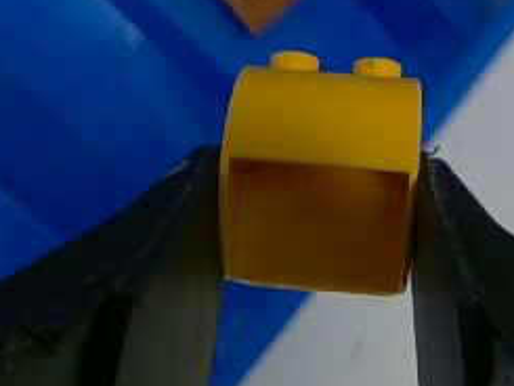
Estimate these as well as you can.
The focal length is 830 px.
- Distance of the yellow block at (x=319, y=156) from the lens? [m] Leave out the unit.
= 0.132
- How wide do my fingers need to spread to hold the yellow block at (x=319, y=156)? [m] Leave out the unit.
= 0.032
